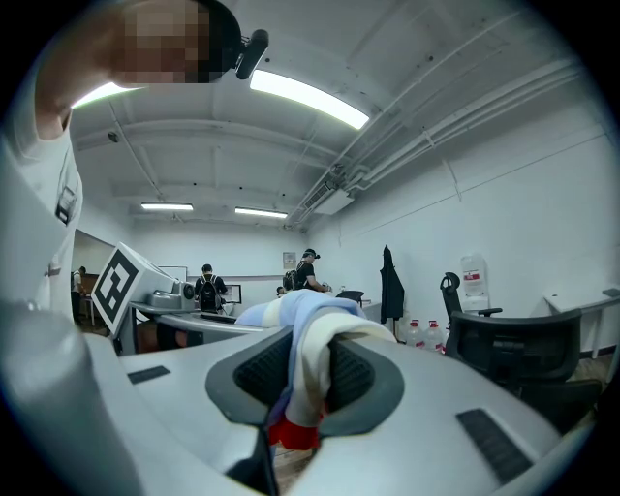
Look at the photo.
[request] Pick the nearer of point 325,226 and point 365,186.
a) point 365,186
b) point 325,226
[reply] a)
[request] Okay, point 263,164 versus point 197,140: which one's closer to the camera?
a) point 197,140
b) point 263,164
[reply] a)
[request] Say the depth of point 358,169.
a) 4.24 metres
b) 1.05 metres
c) 2.11 metres
d) 0.53 metres
[reply] c)
